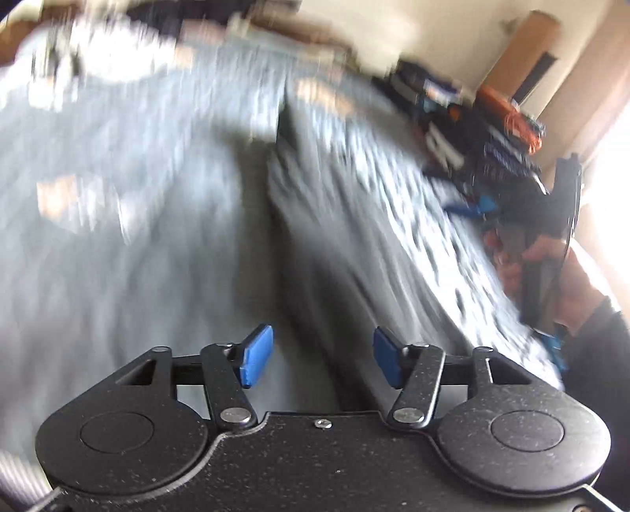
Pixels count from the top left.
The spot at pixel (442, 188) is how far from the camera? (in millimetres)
669 millimetres
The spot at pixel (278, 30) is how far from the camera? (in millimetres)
1034 millimetres
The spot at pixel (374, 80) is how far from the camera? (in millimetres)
1361 millimetres
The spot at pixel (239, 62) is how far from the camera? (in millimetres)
763 millimetres
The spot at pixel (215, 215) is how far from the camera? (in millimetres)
306 millimetres
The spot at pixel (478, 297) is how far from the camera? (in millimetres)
429 millimetres
